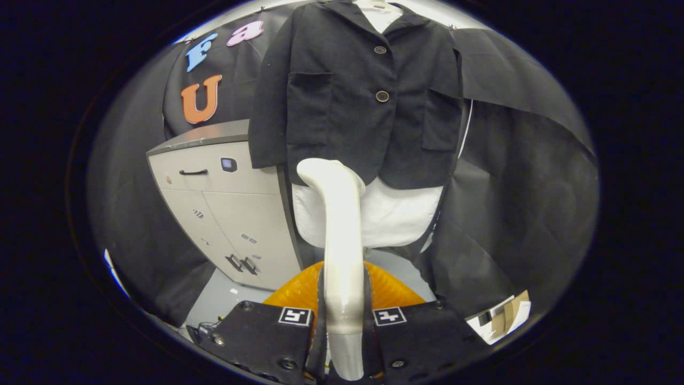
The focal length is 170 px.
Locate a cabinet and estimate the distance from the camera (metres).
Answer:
(224,214), 0.417 metres

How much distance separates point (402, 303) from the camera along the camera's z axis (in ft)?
0.255

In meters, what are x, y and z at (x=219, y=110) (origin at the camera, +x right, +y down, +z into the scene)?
(-0.643, -0.490, 0.574)

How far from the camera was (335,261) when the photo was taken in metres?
0.112

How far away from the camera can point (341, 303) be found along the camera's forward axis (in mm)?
87

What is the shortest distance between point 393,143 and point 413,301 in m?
0.293

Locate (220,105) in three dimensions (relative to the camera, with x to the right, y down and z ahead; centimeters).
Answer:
(-63.0, -51.7, 55.8)

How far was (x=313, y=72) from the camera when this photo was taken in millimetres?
217

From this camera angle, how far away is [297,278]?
108 millimetres

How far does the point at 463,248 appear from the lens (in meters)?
0.804

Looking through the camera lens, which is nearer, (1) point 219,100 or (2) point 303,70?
(2) point 303,70

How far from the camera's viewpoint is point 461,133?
0.735 m

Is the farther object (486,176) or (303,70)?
(486,176)

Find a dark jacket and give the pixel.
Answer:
[356, 91]

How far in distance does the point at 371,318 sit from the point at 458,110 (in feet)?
1.303

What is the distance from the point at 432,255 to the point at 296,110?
126.2 cm

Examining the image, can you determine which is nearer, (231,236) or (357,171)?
(357,171)

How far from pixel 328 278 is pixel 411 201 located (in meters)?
0.302

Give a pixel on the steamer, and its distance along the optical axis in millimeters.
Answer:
[339,236], 126 millimeters

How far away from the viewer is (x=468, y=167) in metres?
0.762
